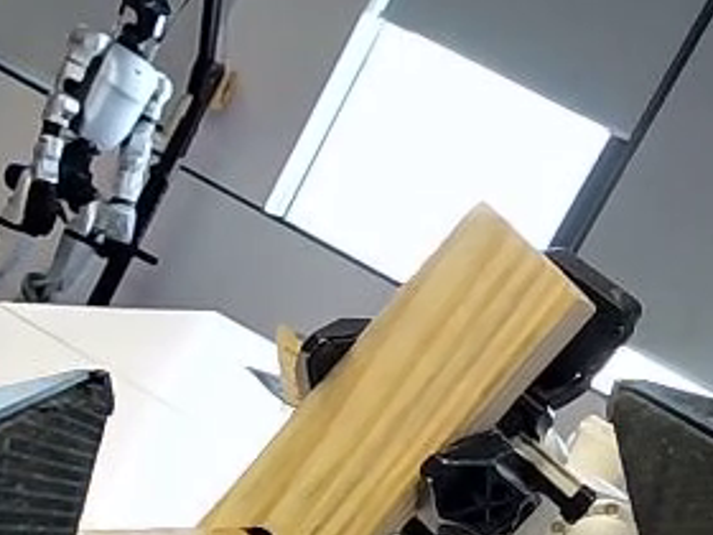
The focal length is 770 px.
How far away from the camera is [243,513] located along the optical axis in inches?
7.77

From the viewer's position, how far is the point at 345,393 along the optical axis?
0.194 meters

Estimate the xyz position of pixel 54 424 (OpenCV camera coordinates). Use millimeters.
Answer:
(-32, 17, 82)

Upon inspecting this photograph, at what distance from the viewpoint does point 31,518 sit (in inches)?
3.03

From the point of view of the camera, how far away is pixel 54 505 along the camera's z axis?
0.083m

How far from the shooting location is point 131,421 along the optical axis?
72.8 cm

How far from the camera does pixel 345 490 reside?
18.9 cm

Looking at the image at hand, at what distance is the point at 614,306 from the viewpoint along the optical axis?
24.3 cm

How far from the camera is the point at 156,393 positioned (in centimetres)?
84.7

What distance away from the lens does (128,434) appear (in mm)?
696
